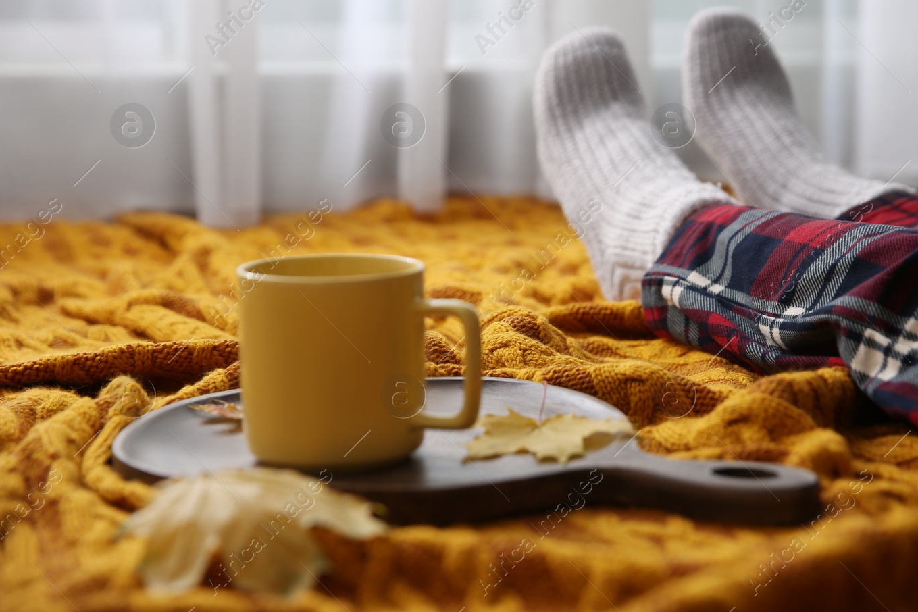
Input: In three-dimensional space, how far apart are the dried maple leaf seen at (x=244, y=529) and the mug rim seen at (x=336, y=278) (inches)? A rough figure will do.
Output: ~5 inches
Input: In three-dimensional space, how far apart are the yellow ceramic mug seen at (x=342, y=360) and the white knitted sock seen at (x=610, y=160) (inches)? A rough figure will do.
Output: ~27 inches
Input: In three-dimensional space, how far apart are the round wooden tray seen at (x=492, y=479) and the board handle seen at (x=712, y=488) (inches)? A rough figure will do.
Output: ~4 inches
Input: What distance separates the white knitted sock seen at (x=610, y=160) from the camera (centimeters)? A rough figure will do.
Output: ~124 centimeters
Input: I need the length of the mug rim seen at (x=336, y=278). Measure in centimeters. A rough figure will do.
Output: ~9 centimeters
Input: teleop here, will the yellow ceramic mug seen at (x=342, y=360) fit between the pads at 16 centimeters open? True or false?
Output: true
